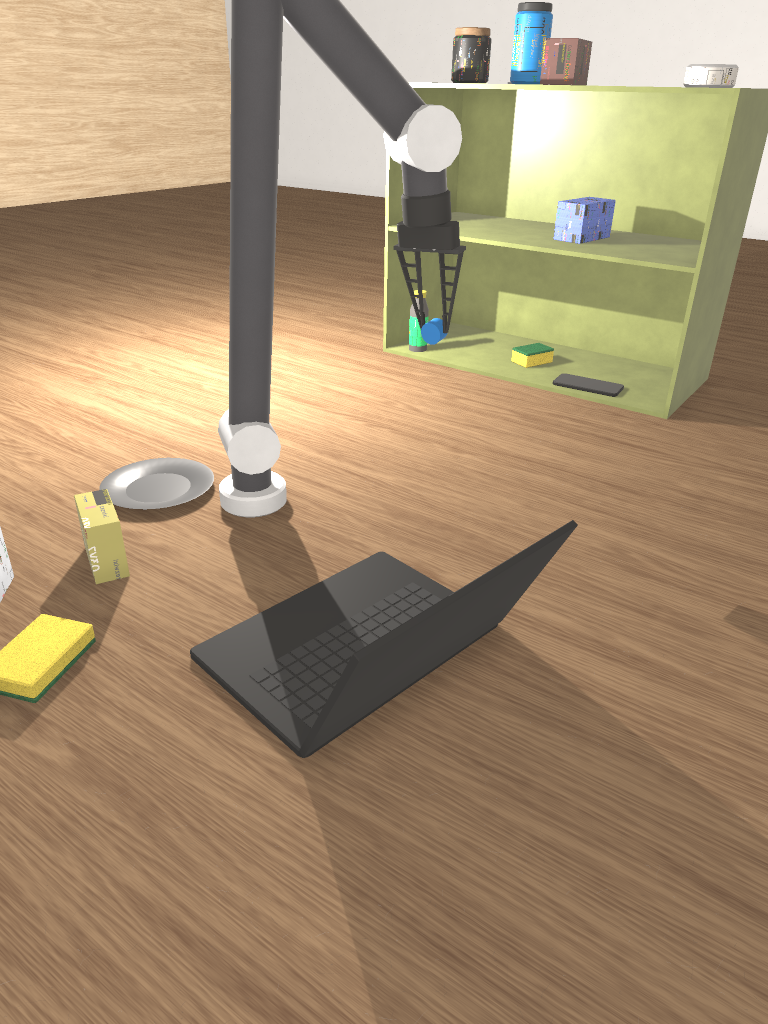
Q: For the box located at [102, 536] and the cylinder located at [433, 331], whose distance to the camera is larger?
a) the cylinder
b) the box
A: a
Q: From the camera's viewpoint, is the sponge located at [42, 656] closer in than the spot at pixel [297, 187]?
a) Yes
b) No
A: a
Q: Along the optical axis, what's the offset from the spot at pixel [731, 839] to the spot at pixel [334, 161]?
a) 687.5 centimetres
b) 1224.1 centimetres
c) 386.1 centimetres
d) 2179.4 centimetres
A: c
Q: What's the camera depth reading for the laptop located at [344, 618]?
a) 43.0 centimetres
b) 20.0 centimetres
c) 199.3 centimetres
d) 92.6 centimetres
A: d
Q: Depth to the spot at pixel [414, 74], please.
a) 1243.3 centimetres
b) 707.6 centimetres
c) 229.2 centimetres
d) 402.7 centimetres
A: d
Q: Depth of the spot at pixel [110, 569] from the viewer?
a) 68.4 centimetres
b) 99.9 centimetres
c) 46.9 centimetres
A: b
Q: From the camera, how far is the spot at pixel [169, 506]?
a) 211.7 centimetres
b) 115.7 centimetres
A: b
